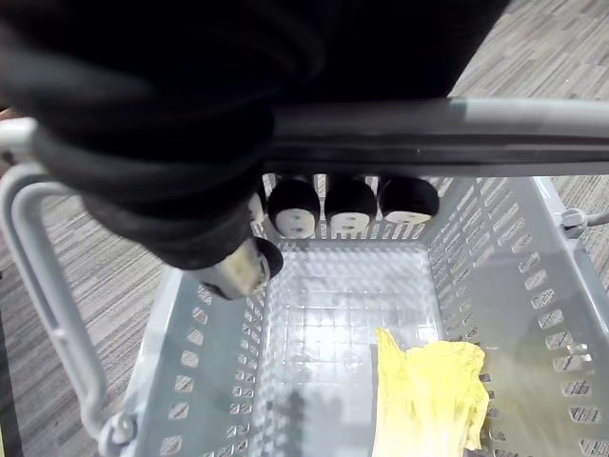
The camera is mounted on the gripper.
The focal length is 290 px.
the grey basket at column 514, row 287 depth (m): 0.234
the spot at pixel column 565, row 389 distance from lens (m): 0.182
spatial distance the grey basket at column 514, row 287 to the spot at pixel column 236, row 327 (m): 0.244
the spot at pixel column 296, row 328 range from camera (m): 0.364
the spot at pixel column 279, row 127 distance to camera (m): 0.089
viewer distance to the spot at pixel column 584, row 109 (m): 0.072
